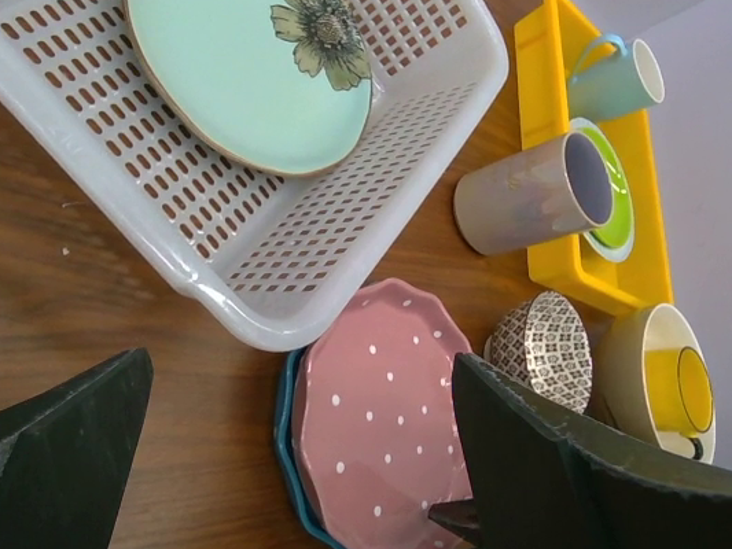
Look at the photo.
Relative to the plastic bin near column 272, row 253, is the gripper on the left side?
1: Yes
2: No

2: No

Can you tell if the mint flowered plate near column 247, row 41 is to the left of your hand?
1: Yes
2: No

1: Yes

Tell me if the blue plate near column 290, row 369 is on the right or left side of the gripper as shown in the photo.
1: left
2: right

1: left

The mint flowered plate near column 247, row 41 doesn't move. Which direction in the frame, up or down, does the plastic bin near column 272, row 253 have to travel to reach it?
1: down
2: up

2: up

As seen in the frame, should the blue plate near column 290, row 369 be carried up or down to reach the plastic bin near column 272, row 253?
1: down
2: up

2: up

